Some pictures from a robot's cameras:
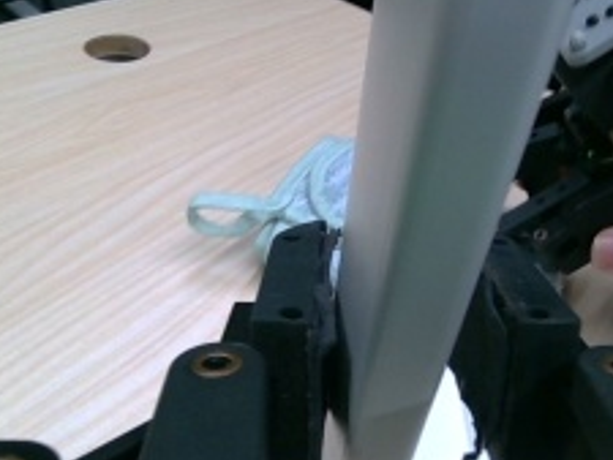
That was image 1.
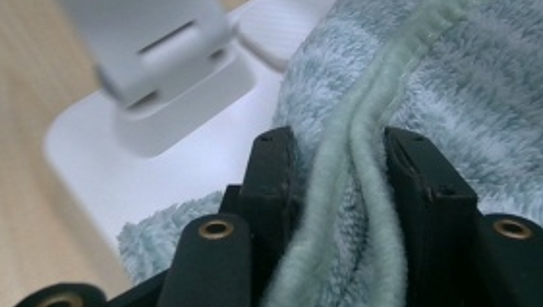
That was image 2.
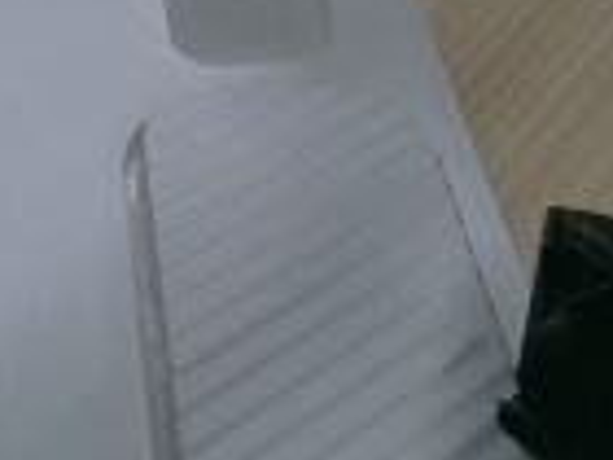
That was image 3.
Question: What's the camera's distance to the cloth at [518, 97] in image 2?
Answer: about 0.10 meters

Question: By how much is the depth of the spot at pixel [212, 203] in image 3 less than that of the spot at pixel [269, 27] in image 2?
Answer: 0.02 meters

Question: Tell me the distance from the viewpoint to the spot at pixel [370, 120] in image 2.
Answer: about 0.10 meters

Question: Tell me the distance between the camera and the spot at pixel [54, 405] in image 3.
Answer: about 0.11 meters

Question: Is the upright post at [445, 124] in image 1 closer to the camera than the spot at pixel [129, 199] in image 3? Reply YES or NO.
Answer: YES

